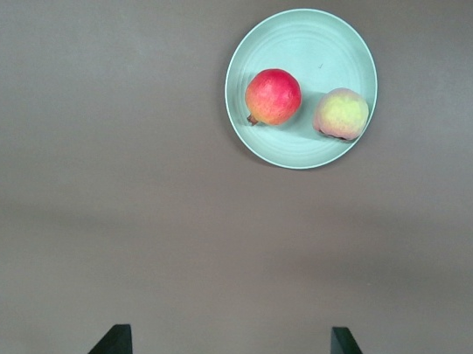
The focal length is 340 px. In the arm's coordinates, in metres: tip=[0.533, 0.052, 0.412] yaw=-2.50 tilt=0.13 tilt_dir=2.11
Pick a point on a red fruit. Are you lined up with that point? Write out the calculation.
Red fruit: pixel (273, 95)
Spot straight below the gripper: (250, 185)
Gap right in the image ≈ 0.033 m
Gap up in the image ≈ 0.136 m
Image right, in the arm's axes = (cos(yaw), sin(yaw)) = (cos(-2.50), sin(-2.50)) = (-0.801, -0.598)
Image up, in the arm's axes = (-sin(yaw), cos(yaw)) = (0.598, -0.801)
Move = gap right × image right + gap up × image up = 0.033 × (-0.801, -0.598) + 0.136 × (0.598, -0.801) = (0.055, -0.129) m
Goal = tip + move = (0.533, 0.052) + (0.055, -0.129) = (0.588, -0.077) m
Distance to move = √(0.055² + (-0.129)²) = 0.140 m
Lined up (within 0.02 m)? 0.140 ≥ 0.02, so no
